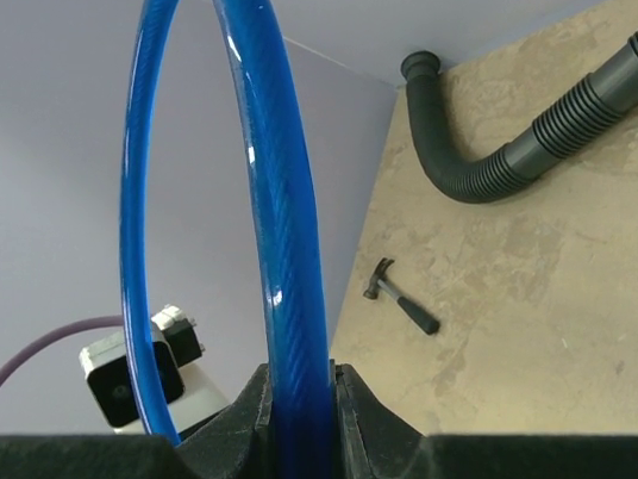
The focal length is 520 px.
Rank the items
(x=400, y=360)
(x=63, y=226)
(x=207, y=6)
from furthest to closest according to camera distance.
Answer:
(x=207, y=6), (x=63, y=226), (x=400, y=360)

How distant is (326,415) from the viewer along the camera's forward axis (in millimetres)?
104

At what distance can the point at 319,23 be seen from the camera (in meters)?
0.730

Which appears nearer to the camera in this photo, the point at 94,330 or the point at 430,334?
the point at 430,334

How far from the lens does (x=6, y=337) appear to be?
0.674 meters

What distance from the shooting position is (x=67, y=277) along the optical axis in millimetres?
700

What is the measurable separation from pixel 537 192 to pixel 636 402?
21.8cm

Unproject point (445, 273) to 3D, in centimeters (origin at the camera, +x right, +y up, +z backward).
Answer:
(14.7, -4.0, -60.3)

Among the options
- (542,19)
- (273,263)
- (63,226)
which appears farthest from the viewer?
(63,226)

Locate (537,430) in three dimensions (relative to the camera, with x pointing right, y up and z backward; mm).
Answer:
(184, -161, -429)

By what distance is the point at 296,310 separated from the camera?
10.4 centimetres

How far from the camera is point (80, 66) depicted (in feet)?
2.305

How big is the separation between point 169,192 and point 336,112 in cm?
29.3

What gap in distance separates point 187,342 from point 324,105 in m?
0.626

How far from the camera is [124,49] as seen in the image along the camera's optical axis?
0.722 m

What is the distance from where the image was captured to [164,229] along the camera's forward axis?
745 mm

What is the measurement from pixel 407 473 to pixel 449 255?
58.5 cm

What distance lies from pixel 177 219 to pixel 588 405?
0.568 meters

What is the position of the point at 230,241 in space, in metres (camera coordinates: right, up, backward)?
(-0.134, -0.003, -0.778)

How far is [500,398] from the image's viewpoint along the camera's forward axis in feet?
1.560

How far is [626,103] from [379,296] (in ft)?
1.308

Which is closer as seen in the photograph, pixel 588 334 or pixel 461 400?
pixel 588 334
